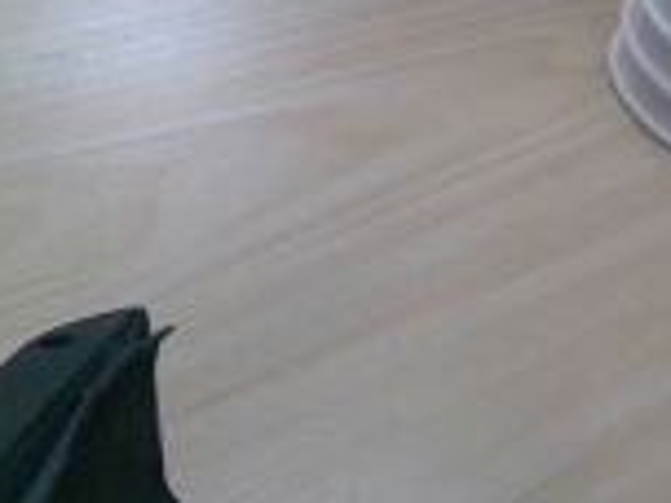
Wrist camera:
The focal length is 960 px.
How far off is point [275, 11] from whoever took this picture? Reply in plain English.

It's about 27.3 cm away.

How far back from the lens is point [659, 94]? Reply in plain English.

About 24.2 cm from the camera.

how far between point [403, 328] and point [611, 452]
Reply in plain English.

It comes to 4.9 cm.

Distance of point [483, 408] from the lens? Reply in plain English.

18.6 cm or so.

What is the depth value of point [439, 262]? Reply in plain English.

Close to 21.2 cm.

